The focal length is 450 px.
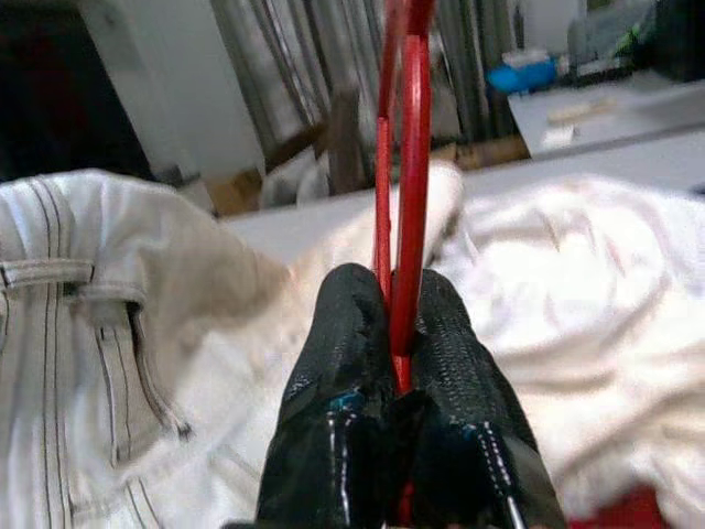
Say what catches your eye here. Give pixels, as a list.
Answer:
- red bar (404, 187)

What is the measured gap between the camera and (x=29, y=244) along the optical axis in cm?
25.1

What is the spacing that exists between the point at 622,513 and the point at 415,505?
177 millimetres

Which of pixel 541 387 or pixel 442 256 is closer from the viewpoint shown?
pixel 541 387

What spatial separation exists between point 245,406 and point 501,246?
204 mm

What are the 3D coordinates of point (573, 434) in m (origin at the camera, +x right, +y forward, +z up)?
(0.103, 0.205, -0.080)

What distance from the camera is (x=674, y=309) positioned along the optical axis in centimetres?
24.0

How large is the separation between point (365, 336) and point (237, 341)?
0.313 m

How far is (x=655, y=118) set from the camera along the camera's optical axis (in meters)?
0.803

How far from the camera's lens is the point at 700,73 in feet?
2.998

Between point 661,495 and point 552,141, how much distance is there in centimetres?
77.0

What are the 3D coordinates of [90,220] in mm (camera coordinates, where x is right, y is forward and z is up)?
(-163, 280, 25)

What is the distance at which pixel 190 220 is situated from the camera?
13.82 inches

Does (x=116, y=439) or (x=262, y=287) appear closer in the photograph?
(x=116, y=439)

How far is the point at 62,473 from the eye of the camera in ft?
0.830

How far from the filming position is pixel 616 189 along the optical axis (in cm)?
31.7

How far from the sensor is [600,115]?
90.7 cm
